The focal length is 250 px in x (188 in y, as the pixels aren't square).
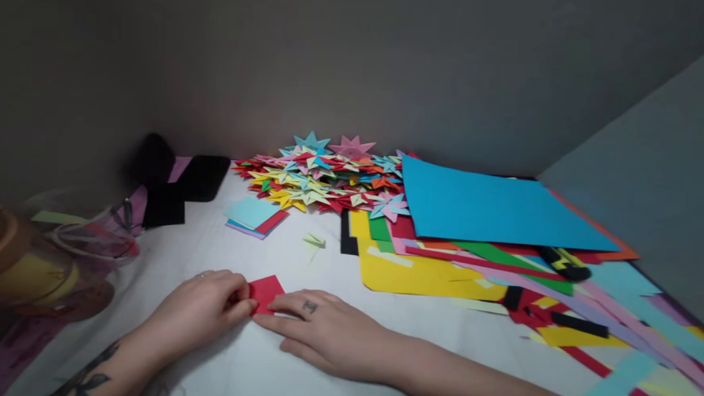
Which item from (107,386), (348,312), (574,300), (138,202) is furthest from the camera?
(574,300)

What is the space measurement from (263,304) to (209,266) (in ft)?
0.323

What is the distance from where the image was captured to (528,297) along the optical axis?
0.378 m

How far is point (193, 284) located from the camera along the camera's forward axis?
0.221m

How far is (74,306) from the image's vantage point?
0.544 ft

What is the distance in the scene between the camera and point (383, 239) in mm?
397

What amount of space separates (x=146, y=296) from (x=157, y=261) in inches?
2.54

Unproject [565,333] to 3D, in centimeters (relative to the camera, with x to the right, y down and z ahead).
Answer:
(24.1, 21.3, 34.8)

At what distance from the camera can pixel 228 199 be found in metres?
0.401

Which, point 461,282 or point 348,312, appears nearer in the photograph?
point 348,312

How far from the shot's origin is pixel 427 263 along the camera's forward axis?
37.6 centimetres

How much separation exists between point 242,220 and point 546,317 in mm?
427

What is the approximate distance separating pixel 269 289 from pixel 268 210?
0.171 m

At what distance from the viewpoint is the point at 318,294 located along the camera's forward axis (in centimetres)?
27.0

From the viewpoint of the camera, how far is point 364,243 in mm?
381

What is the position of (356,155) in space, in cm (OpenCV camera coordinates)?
(0.4, -10.8, 53.5)

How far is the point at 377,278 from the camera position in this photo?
0.339 m

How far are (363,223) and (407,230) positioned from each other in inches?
2.64

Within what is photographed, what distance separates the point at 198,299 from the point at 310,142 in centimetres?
40.8

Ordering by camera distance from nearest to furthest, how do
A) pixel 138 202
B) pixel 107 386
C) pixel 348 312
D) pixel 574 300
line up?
pixel 107 386 → pixel 348 312 → pixel 138 202 → pixel 574 300

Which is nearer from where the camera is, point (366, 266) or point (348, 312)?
point (348, 312)

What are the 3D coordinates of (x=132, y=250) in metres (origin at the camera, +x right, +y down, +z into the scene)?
(-0.291, 0.090, 0.263)

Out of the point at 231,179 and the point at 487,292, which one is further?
the point at 231,179
